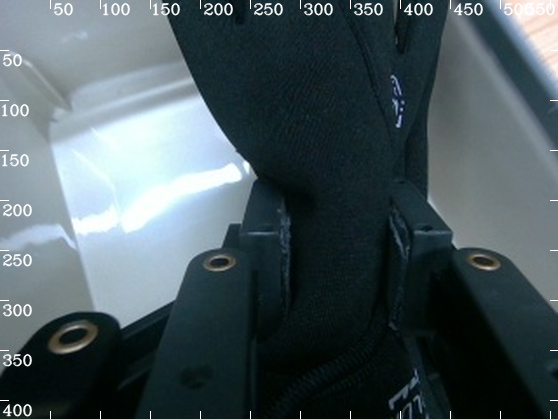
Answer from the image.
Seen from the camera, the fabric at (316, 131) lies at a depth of 89 mm.
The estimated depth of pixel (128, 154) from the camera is 203 mm.
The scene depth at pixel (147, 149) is 205 mm.
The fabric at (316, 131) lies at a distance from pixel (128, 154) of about 144 mm.
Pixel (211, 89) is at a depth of 93 mm.
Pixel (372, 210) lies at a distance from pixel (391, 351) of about 38 mm.
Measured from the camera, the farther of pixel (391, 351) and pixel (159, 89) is pixel (159, 89).
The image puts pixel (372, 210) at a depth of 92 mm.
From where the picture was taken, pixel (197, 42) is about 90 mm away.
